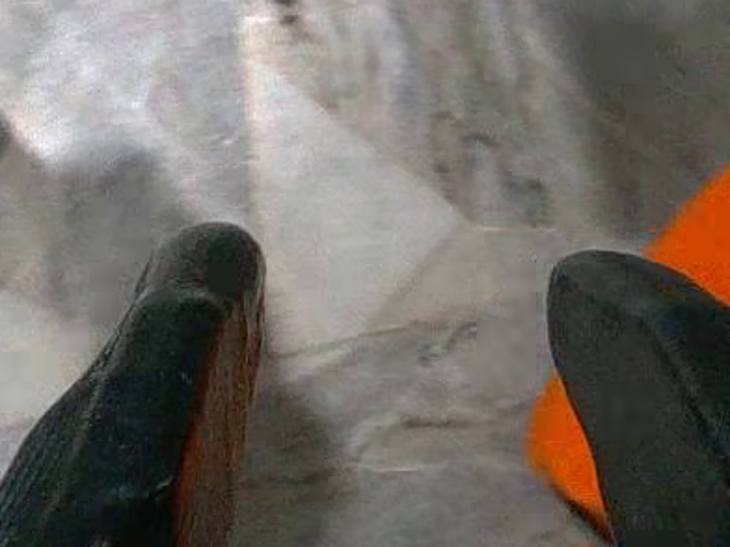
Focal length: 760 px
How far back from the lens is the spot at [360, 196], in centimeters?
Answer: about 73 cm
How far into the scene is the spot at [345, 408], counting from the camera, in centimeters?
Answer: about 70 cm
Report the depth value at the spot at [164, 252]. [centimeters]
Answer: about 9 cm
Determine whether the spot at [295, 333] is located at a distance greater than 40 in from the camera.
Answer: no
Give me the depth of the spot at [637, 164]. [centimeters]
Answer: about 82 cm
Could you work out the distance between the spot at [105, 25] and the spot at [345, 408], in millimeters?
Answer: about 426 mm
